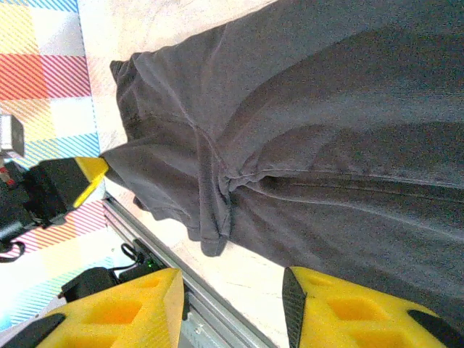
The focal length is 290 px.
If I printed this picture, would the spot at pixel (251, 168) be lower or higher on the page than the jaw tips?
Higher.
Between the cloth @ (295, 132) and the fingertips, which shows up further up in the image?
The cloth @ (295, 132).
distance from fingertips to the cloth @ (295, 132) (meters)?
0.158 meters.
